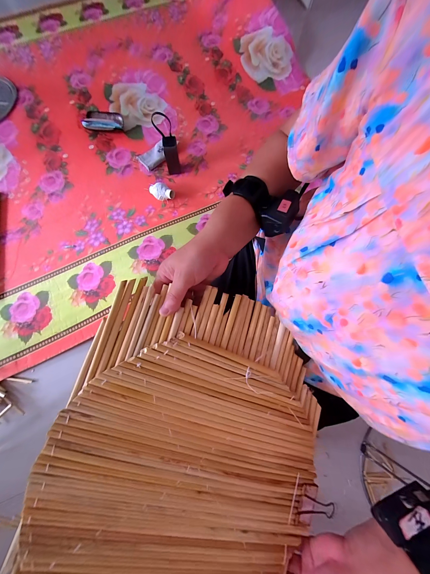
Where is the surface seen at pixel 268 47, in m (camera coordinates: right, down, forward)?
(0.245, -1.097, 0.977)

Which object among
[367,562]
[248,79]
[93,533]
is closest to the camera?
[93,533]

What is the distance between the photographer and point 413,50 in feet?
0.42

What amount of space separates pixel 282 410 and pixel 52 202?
101.6cm

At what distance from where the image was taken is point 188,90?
0.94 meters

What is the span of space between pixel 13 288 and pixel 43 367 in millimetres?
292

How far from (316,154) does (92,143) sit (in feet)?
3.27

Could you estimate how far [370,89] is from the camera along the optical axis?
0.16m

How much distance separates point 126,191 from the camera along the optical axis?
2.692 ft

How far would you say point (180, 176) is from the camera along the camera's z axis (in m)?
0.85

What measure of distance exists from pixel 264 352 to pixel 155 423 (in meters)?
0.16

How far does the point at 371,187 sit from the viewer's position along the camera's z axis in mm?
164

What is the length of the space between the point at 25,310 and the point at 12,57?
1.24 meters

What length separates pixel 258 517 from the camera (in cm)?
27.6

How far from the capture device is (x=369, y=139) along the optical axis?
16.5 centimetres

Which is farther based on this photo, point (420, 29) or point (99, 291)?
point (99, 291)

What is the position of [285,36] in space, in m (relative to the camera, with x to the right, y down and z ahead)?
(0.334, -1.189, 1.010)

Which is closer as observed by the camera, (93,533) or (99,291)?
(93,533)

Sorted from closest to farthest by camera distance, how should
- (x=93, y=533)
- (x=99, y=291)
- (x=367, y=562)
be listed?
(x=93, y=533) → (x=367, y=562) → (x=99, y=291)

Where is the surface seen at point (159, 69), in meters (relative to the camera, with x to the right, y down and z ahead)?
(-0.241, -0.945, 0.926)

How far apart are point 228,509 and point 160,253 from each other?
25.53 inches

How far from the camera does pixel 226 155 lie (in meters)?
0.89

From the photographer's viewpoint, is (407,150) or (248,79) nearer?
(407,150)
